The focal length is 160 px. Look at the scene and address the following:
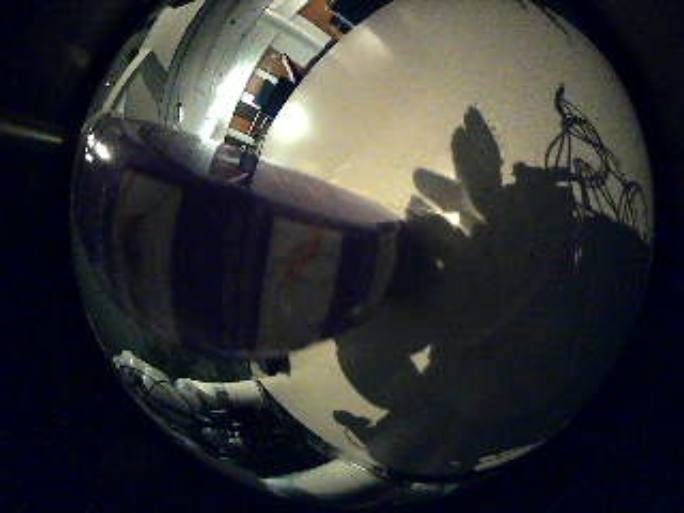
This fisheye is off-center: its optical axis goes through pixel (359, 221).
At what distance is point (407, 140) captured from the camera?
0.096m

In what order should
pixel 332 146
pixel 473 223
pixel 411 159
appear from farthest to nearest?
pixel 332 146, pixel 411 159, pixel 473 223

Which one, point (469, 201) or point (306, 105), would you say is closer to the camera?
point (469, 201)

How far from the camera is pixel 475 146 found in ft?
0.217

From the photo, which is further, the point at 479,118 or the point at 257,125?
the point at 257,125

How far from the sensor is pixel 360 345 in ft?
0.269

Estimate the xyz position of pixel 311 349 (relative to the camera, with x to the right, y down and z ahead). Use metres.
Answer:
(-0.045, 0.118, 0.110)

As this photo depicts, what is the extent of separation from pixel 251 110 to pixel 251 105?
126 millimetres

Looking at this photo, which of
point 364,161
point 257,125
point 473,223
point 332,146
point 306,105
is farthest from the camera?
point 257,125

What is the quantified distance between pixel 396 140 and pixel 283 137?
0.324 meters

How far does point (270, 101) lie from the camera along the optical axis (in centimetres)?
113.5

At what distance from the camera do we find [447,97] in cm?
8.1

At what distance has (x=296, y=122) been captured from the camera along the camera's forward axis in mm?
285

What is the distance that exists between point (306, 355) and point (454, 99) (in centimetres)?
23.2

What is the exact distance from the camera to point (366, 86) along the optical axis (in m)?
0.147

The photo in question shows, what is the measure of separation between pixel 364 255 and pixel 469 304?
0.056 metres

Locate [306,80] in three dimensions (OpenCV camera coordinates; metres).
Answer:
(-0.175, -0.416, 0.389)

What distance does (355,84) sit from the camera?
164mm

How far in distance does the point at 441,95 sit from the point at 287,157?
251 millimetres

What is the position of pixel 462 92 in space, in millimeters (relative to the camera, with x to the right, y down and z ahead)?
(63, -77, 75)

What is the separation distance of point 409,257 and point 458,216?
0.101ft

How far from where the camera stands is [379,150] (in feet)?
0.361
